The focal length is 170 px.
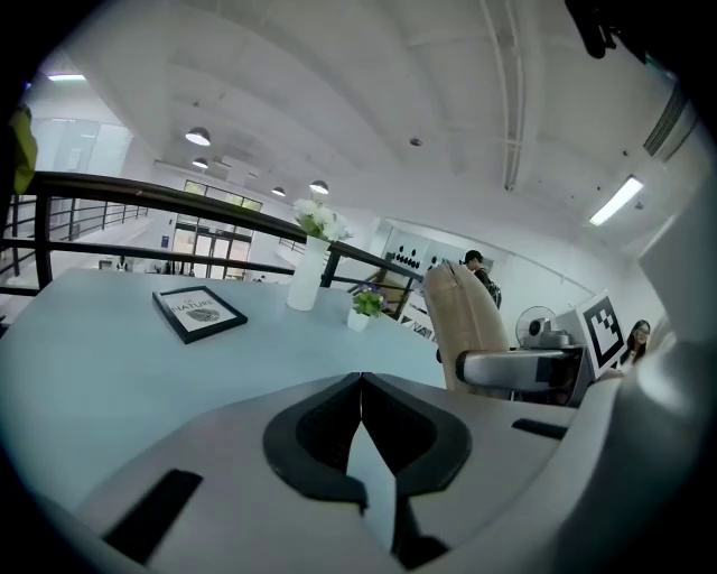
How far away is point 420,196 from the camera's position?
3.458m

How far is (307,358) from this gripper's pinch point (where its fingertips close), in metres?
0.268

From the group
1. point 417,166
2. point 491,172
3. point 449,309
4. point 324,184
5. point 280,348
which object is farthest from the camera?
point 324,184

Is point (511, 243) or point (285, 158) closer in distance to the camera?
point (511, 243)

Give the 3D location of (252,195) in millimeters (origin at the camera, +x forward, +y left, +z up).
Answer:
(4866, 3642, 3219)

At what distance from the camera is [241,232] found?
4.950m

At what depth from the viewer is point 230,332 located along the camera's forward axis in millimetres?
300

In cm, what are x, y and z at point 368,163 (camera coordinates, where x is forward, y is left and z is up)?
(372.2, -24.5, 319.1)

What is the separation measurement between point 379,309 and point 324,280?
0.576 m

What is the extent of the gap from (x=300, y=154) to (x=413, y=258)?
14.509ft

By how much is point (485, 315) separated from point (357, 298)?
0.422m

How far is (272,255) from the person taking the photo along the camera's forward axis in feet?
17.654

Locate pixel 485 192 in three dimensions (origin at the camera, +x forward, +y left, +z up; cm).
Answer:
(264.7, -253.8, 193.0)

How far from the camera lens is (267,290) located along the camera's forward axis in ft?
1.876

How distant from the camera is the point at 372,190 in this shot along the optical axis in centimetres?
412.7

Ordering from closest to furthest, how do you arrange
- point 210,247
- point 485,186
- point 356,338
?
1. point 356,338
2. point 485,186
3. point 210,247

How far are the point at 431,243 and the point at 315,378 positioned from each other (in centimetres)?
521.9

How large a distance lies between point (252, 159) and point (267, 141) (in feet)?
3.399

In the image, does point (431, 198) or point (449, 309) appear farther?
point (431, 198)

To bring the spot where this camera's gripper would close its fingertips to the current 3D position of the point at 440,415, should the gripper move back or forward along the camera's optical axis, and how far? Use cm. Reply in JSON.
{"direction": "back", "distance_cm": 5.8}

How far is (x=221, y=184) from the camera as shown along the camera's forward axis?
4026 millimetres

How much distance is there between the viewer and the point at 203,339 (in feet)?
0.804

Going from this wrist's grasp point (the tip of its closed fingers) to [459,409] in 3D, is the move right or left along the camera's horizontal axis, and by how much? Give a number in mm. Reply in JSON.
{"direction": "right", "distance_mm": 33}

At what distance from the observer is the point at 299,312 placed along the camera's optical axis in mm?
522

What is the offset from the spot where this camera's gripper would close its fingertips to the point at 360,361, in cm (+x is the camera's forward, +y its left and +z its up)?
(28.3, 0.4, -12.3)

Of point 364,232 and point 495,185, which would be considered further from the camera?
point 364,232

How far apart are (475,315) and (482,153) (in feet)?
11.744
